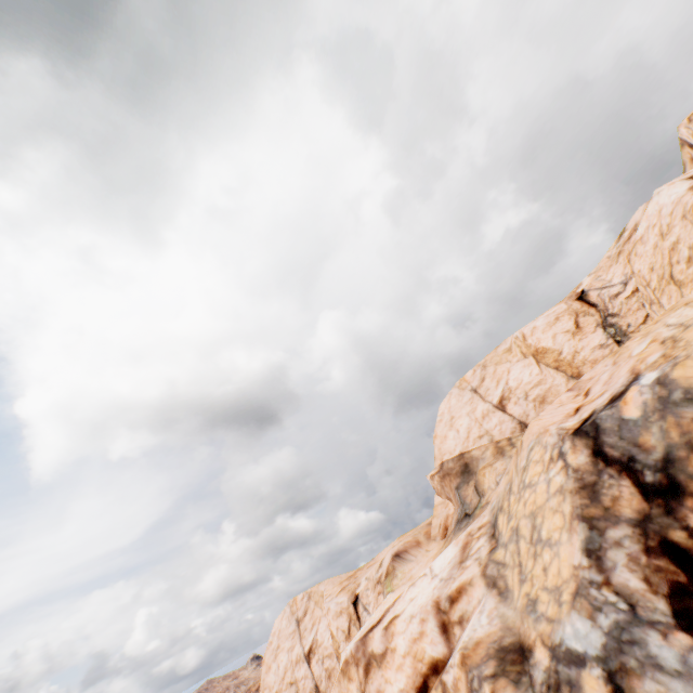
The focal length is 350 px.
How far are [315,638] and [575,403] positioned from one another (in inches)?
1814

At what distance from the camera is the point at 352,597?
3797 cm

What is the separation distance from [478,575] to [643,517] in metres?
6.79

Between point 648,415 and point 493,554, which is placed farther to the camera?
point 493,554

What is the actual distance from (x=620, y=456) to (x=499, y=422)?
25153 millimetres

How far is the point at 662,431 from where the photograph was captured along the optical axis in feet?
34.8

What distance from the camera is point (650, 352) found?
13180 millimetres

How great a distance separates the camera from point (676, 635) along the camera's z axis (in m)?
7.93

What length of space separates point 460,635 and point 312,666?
3932 cm

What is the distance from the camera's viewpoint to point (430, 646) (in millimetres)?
14164

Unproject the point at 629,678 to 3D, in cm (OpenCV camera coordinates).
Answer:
(652, 764, 798)

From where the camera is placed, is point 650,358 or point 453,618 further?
point 453,618

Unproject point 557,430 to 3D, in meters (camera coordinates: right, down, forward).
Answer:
(8.18, 3.26, 13.46)

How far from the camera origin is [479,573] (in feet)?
46.6

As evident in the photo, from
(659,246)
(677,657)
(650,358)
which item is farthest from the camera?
(659,246)

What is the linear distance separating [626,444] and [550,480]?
2.69 m

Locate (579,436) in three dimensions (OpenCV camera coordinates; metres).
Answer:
(8.22, 3.19, 12.21)

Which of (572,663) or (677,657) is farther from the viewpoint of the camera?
(572,663)

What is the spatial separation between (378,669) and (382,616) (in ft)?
6.09

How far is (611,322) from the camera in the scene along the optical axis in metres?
26.0

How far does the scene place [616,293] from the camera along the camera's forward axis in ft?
84.1

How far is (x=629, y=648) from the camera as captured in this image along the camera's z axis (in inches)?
323

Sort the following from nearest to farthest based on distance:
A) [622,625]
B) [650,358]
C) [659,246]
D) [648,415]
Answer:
[622,625], [648,415], [650,358], [659,246]
